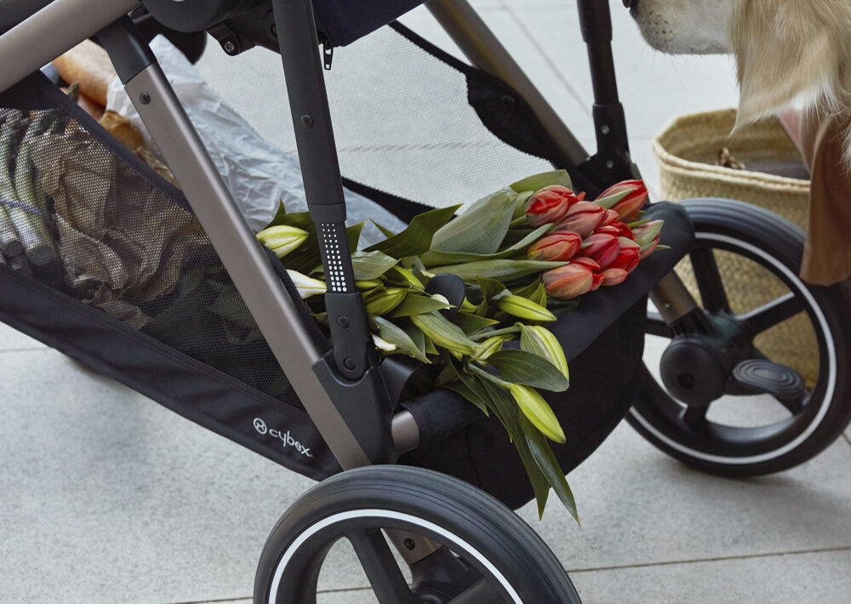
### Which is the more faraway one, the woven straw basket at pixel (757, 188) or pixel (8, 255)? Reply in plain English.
The woven straw basket at pixel (757, 188), it's more distant.

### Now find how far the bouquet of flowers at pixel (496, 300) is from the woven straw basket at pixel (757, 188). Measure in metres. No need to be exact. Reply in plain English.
0.6 m

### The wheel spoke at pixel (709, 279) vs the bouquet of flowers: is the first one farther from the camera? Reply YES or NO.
YES

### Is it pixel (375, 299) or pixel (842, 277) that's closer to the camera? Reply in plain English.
I'd say pixel (375, 299).

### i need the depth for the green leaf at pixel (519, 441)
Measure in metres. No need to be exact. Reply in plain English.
About 1.3 m.

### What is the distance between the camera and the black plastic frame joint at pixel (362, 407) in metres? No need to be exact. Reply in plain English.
1.2 m, roughly.

